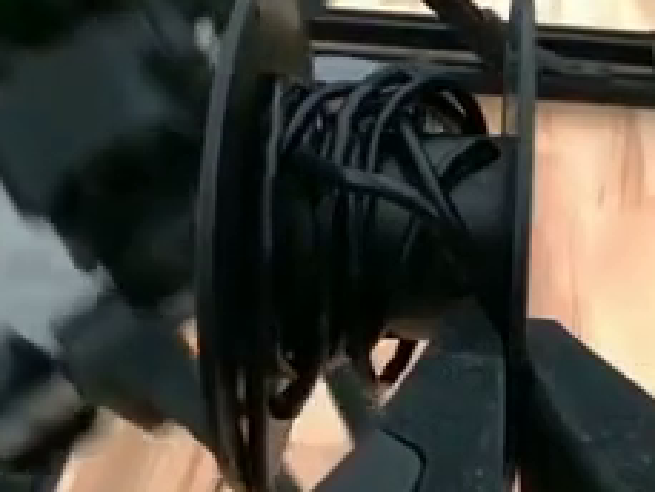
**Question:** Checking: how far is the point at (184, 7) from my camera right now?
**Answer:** The z-distance from the camera to the point at (184, 7) is 11.8 inches.

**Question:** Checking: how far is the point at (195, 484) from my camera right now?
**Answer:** The z-distance from the camera to the point at (195, 484) is 18.8 inches.

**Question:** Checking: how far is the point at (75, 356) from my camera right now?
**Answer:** The z-distance from the camera to the point at (75, 356) is 10.7 inches.

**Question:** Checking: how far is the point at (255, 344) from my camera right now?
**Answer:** The z-distance from the camera to the point at (255, 344) is 4.7 inches.

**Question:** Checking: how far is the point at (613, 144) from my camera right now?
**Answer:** The z-distance from the camera to the point at (613, 144) is 25.3 inches.

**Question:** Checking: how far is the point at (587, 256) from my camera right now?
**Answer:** The z-distance from the camera to the point at (587, 256) is 22.5 inches.

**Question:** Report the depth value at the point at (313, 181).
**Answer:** The z-distance from the camera to the point at (313, 181) is 4.8 inches.

